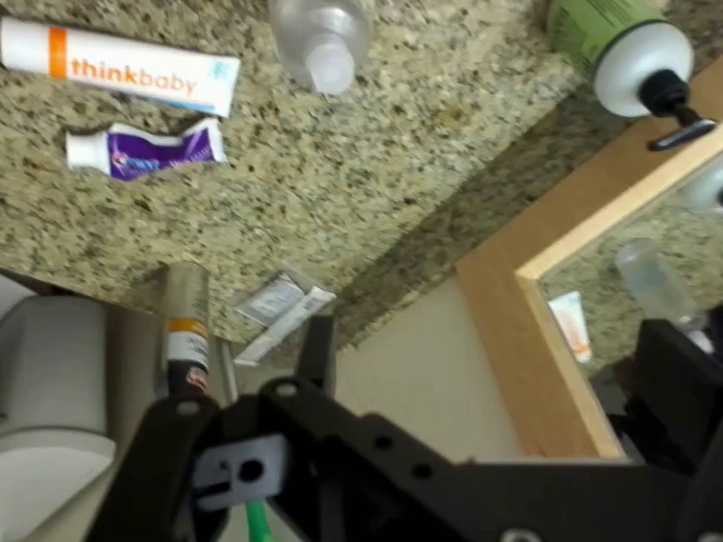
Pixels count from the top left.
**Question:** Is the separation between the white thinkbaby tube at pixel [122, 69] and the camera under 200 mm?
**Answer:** Nope.

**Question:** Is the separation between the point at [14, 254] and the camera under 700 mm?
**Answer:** Yep.

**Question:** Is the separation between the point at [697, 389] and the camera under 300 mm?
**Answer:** Yep.

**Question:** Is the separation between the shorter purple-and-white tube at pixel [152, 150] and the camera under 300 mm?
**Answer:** Nope.

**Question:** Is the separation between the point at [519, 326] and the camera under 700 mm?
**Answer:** Yep.

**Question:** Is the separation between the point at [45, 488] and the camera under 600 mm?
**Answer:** Nope.

